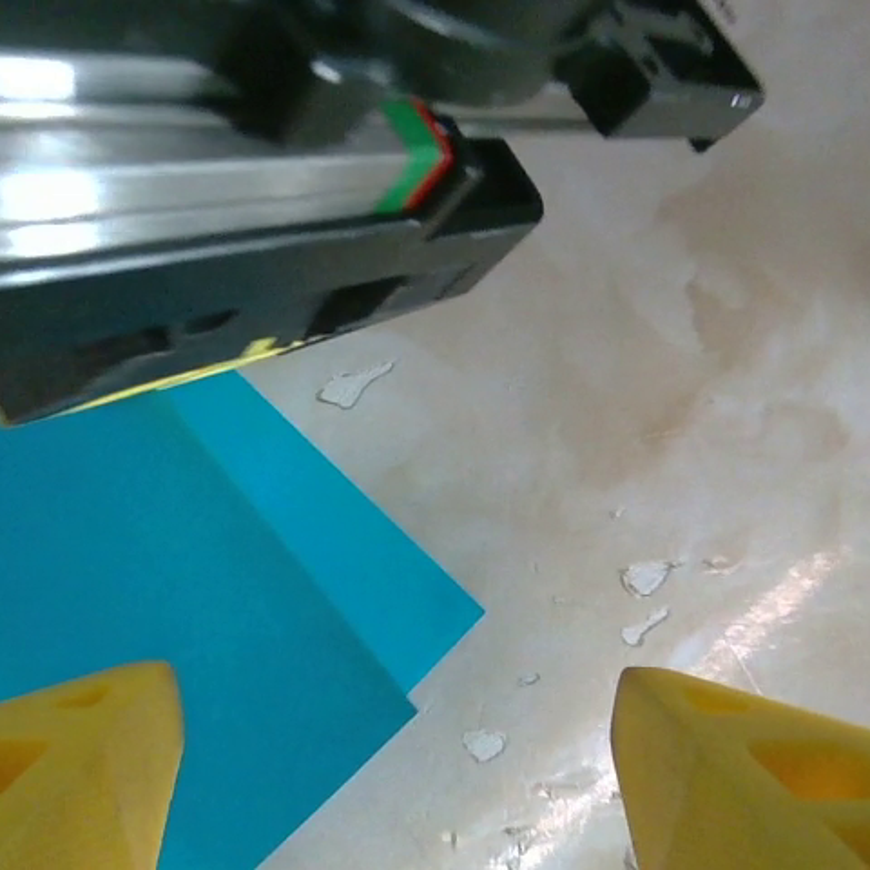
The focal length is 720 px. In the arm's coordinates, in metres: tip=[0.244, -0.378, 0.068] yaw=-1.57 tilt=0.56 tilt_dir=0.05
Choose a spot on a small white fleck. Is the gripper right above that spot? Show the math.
Small white fleck: at (484, 744)
Where the gripper would land: (403, 634)
Gap right in the picture ≈ 0.016 m
Gap up in the picture ≈ -0.022 m
Picture right, in the arm's axes = (cos(yaw), sin(yaw)) = (cos(-1.57), sin(-1.57)) = (0.001, -1.000)
Picture up, in the arm's axes = (-sin(yaw), cos(yaw)) = (1.000, 0.001)
Move = gap right × picture right + gap up × picture up = 0.016 × (0.001, -1.000) + (-0.022) × (1.000, 0.001) = (-0.022, -0.016) m
Target = tip + move = (0.244, -0.378) + (-0.022, -0.016) = (0.222, -0.394) m
Length of the move = √((-0.022)² + (-0.016)²) = 0.027 m
Lined up (within 0.02 m)? 0.027 ≥ 0.02, so no
